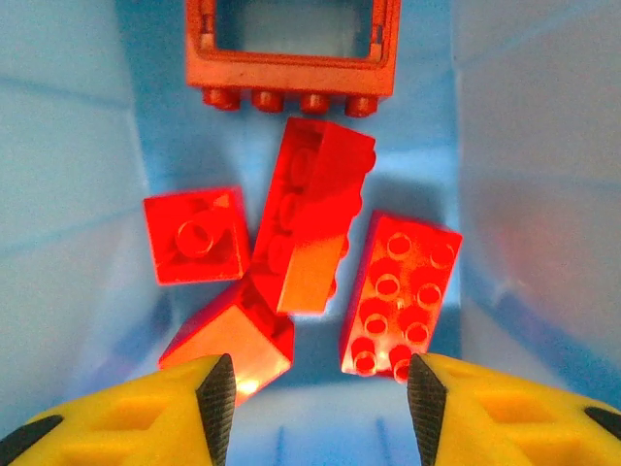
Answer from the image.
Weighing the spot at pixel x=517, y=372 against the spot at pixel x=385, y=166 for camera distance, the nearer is the spot at pixel x=517, y=372.
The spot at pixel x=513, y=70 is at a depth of 108 millimeters.
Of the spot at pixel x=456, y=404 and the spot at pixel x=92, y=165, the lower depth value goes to the spot at pixel x=456, y=404.
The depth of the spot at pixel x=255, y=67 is 113 millimeters.
